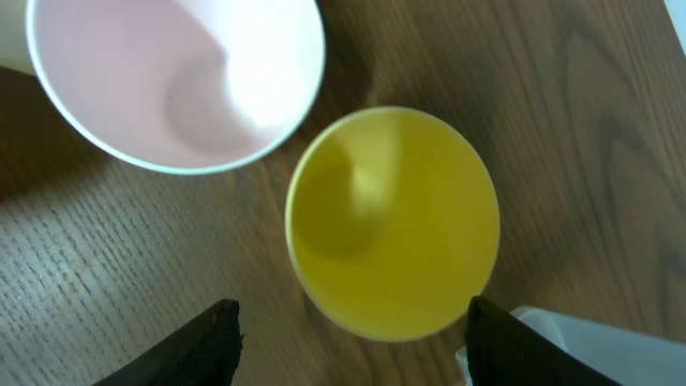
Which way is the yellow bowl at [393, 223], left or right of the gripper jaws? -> Right.
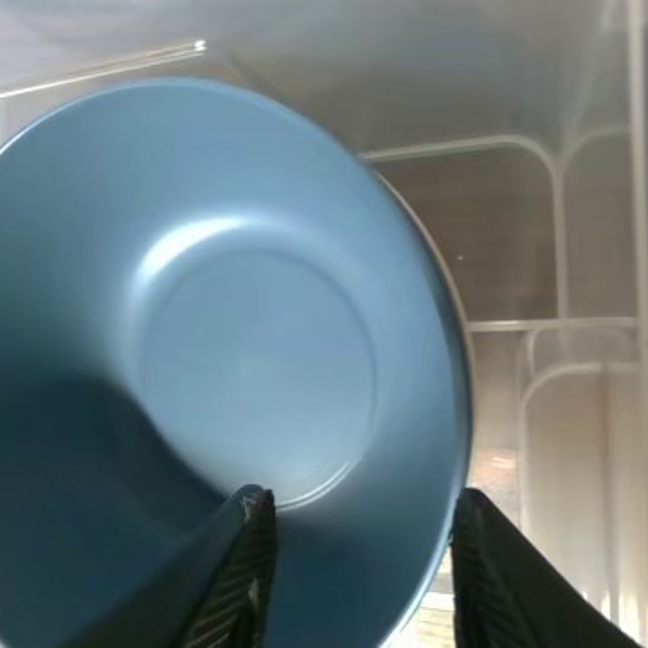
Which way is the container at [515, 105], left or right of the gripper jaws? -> Right.
